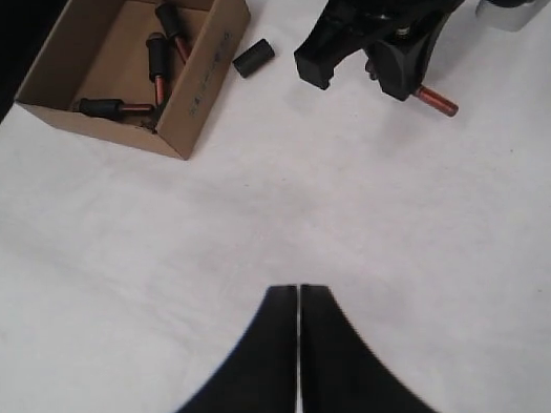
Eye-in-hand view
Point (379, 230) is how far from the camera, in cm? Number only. 36.2
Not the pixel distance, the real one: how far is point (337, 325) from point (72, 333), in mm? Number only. 358
